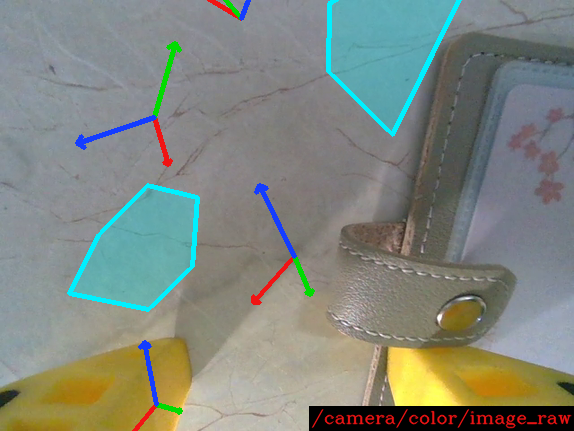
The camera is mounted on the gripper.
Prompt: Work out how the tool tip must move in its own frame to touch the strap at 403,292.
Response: 22 mm right, 30 mm up and 14 mm back

